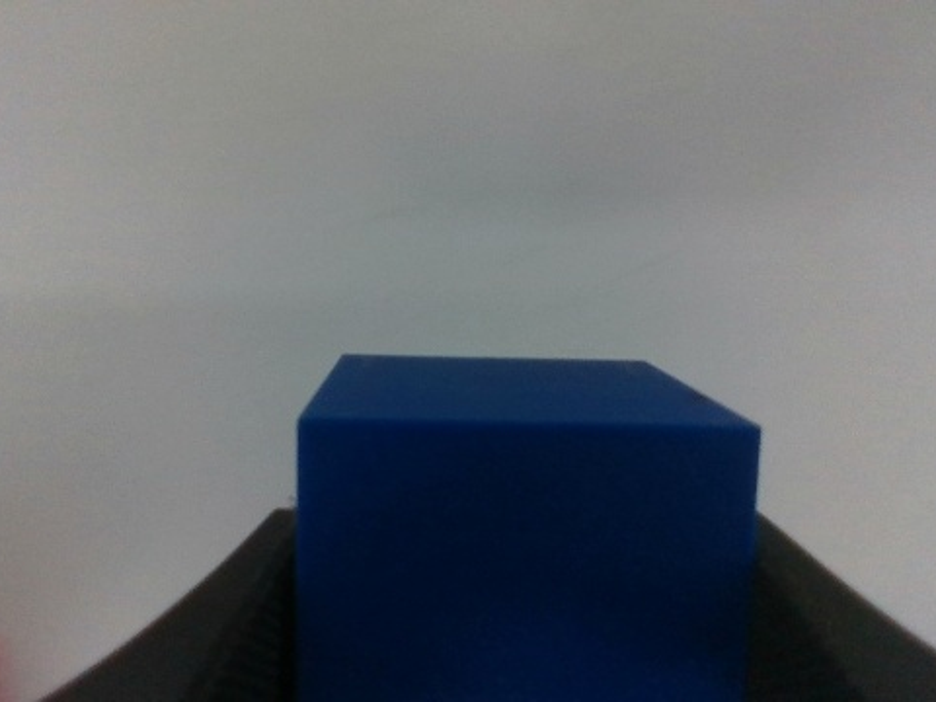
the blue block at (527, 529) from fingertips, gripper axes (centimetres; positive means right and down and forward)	[+0.2, -0.8, +0.0]
